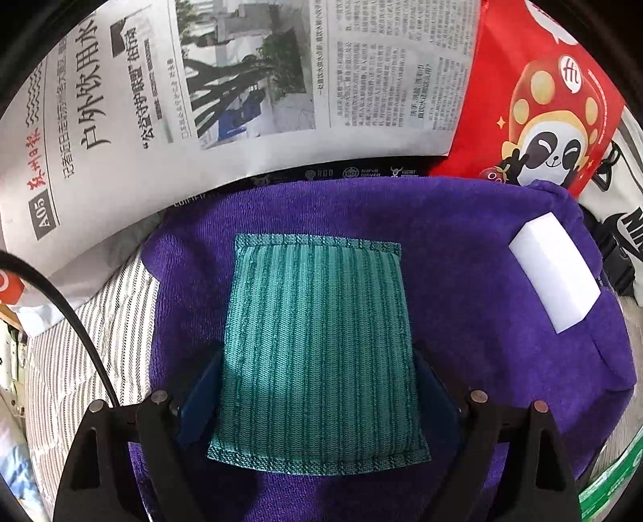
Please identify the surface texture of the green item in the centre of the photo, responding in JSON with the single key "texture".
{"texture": "ribbed, with parallel raised lines"}

I'd like to know the distance between the surface at <494, 245> and the purple towel located at <462, 257>. Measure in metres.
0.036

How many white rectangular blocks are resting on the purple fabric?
There is one white rectangular block on the purple fabric.

Which is the more faraway one, the purple towel located at <462, 257> or the surface at <354, 78>?
purple towel located at <462, 257>

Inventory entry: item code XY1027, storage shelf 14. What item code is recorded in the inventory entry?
The recorded item code is XY1027.

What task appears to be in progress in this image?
Handling a cloth item with a gripper

